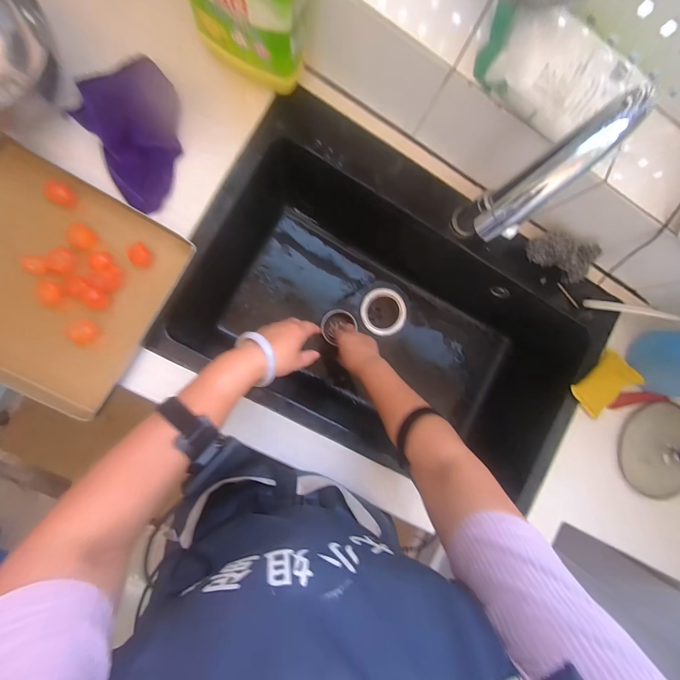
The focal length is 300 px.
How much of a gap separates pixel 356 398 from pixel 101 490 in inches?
19.89

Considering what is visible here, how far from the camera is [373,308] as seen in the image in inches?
31.62

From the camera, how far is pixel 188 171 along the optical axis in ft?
1.479

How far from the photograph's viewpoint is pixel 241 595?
0.721 ft

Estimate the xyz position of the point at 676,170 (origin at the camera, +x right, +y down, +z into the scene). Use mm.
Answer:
(540, -272, 487)

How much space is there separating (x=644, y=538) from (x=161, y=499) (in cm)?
84.4

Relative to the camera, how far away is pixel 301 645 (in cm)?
18.7

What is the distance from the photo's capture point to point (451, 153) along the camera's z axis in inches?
19.14

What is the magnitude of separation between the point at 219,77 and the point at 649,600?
47.81 inches

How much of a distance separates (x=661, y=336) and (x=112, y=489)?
1027 mm

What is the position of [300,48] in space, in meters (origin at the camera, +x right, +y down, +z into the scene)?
(-0.054, -0.395, 0.412)

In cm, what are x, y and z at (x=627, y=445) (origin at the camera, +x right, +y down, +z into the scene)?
(54.0, 19.8, 57.0)

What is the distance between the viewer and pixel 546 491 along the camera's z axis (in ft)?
2.173

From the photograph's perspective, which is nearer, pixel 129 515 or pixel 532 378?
pixel 129 515

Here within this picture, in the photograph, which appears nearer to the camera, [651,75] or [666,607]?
[651,75]

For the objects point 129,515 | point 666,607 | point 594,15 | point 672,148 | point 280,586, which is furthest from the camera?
point 666,607

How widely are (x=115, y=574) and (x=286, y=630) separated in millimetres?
155

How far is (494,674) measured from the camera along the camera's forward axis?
0.186 m

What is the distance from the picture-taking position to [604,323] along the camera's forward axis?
1.935 feet

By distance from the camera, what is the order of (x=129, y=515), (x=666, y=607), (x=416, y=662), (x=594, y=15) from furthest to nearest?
1. (x=666, y=607)
2. (x=594, y=15)
3. (x=129, y=515)
4. (x=416, y=662)

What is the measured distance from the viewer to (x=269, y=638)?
0.626ft

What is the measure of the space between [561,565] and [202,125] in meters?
0.650

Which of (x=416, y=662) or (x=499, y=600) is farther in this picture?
(x=499, y=600)
